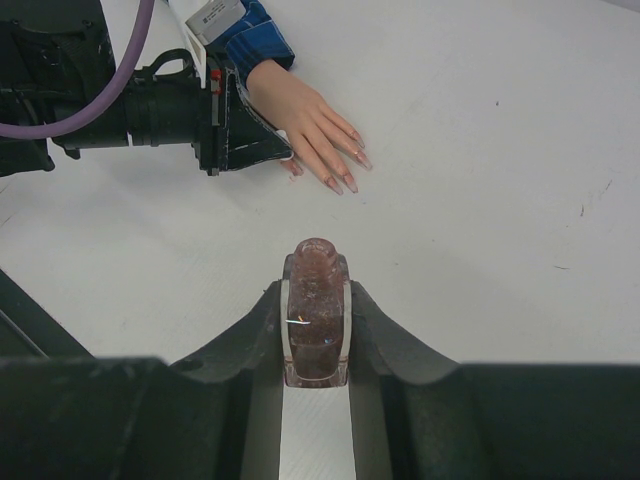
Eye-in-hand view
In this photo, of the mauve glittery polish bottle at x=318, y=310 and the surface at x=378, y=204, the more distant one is the surface at x=378, y=204.
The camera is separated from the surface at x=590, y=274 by 37.0 centimeters.
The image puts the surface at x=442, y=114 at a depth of 45.4 centimeters.
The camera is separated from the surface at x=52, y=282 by 44.0 centimeters.
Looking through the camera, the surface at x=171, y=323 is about 40.5 centimeters away.
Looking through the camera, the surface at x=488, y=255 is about 38.9 centimeters away.
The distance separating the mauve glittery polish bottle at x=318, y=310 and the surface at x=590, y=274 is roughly 36.6 centimeters.
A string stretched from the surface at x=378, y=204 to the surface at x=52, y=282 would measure 37.8 centimeters.
